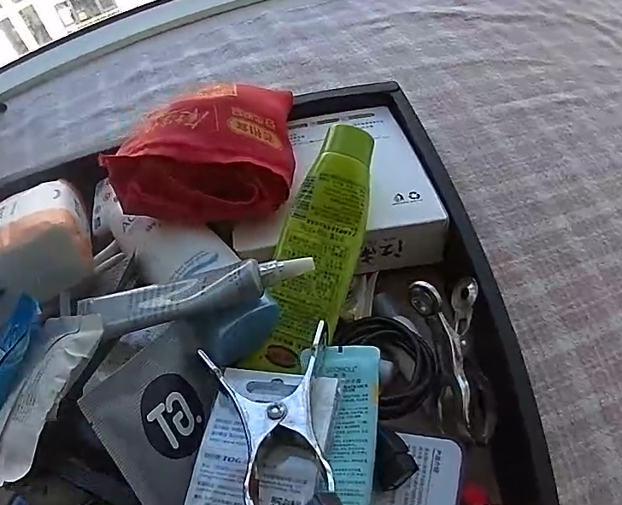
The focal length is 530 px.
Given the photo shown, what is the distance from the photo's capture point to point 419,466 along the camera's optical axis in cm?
22.8

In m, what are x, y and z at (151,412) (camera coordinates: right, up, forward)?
(-0.065, -0.066, 0.202)

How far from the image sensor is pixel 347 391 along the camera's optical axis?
0.228 metres

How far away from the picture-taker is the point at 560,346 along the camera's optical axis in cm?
28.8

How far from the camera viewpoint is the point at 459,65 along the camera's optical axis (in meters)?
0.456

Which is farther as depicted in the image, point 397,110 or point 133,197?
point 397,110

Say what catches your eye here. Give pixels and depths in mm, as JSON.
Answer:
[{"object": "metal clip", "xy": [270, 426], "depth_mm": 200}, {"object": "black tray", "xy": [509, 341], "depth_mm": 241}]

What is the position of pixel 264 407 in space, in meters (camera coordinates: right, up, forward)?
(-0.018, -0.062, 0.207)

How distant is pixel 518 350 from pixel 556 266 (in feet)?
0.363

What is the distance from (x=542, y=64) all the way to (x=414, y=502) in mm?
421

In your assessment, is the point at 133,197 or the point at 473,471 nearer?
the point at 473,471

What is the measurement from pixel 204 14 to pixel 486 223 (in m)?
0.393

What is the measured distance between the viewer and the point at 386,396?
0.245 m

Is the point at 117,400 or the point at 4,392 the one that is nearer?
the point at 117,400

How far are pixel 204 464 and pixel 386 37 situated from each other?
1.428 ft

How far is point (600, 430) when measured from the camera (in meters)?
0.256

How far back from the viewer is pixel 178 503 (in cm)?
19.9

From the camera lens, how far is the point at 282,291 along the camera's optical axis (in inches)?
10.48
